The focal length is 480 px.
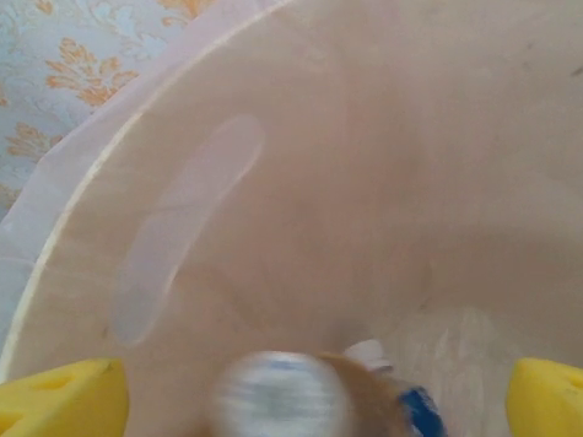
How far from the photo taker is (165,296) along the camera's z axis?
0.528 ft

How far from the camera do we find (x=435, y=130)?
0.686ft

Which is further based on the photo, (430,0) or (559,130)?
(559,130)

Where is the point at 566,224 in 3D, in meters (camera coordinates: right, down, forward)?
(0.148, 0.003, 0.249)

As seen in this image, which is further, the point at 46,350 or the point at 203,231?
the point at 203,231

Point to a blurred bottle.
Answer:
(280,413)

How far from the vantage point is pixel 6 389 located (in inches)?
3.13

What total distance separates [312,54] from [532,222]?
0.169 metres

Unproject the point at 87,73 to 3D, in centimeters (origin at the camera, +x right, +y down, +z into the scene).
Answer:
(-11.0, -7.9, 26.2)

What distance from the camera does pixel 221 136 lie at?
157 millimetres

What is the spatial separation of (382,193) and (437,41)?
0.080 m

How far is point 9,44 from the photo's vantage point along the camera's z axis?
0.821ft

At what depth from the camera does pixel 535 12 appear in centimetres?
17.1

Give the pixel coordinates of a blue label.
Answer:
[420, 431]

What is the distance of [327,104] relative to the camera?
0.179m

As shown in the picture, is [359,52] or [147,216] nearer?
[147,216]

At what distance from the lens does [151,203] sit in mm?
141

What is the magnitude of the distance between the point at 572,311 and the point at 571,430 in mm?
259

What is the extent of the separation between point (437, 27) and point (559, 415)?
0.144 meters
